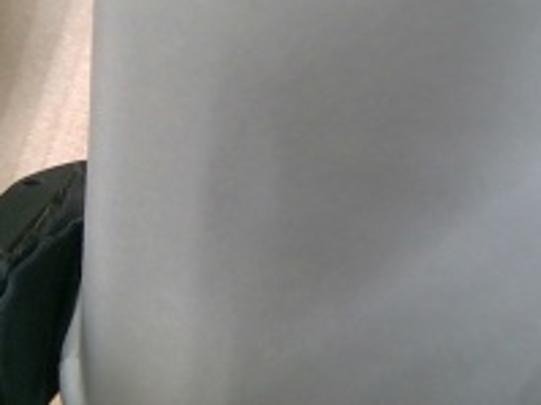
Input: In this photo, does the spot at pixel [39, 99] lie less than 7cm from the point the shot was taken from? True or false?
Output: False
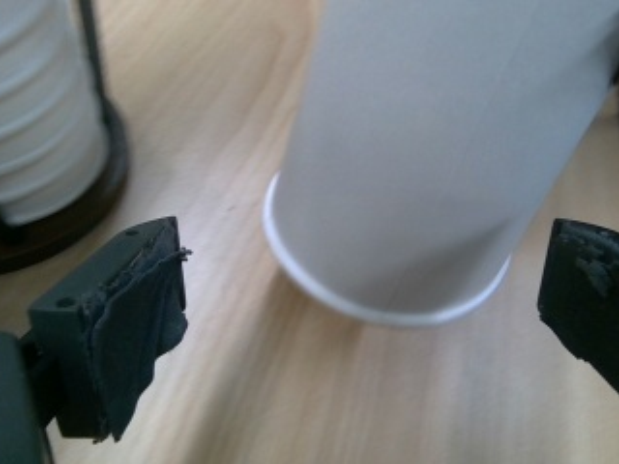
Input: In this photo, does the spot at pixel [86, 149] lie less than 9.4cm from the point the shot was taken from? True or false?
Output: False
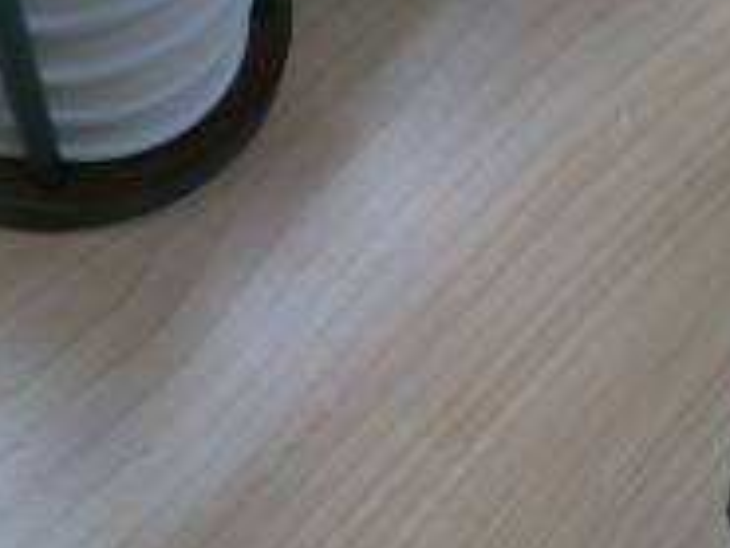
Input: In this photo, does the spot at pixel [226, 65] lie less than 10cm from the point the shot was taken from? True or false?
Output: False
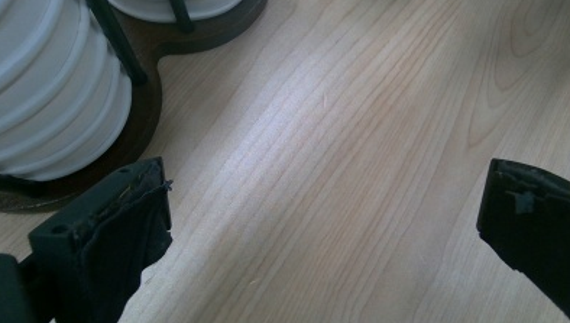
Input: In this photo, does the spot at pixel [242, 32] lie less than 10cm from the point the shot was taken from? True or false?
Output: False
